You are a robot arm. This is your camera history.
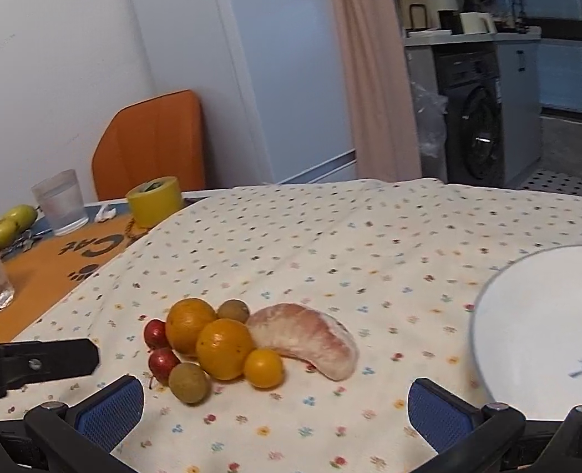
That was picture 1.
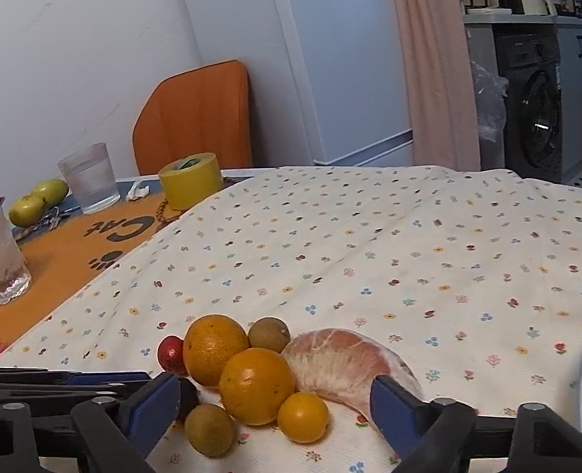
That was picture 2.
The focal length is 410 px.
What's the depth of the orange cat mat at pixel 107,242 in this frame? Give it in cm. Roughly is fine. The estimated depth of the orange cat mat at pixel 107,242 from the camera is 49 centimeters.
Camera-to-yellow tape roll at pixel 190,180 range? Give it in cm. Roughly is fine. Relative to the camera, the yellow tape roll at pixel 190,180 sits at a depth of 50 centimeters.
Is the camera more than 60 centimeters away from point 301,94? yes
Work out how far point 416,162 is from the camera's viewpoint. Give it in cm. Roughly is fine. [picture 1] Along the camera's viewing axis, point 416,162 is 133 centimeters out.
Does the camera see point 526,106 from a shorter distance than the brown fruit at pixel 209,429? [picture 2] no
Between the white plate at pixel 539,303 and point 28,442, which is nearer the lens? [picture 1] Of point 28,442 and the white plate at pixel 539,303, the camera is closer to point 28,442.
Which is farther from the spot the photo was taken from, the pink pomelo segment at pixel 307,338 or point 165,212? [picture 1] Out of the pink pomelo segment at pixel 307,338 and point 165,212, the one further from the camera is point 165,212.
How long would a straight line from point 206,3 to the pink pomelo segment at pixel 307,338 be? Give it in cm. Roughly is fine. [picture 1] From point 206,3 to the pink pomelo segment at pixel 307,338 it is 99 centimeters.
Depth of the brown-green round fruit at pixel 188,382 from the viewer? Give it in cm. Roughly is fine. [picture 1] The range from the camera to the brown-green round fruit at pixel 188,382 is 24 centimeters.
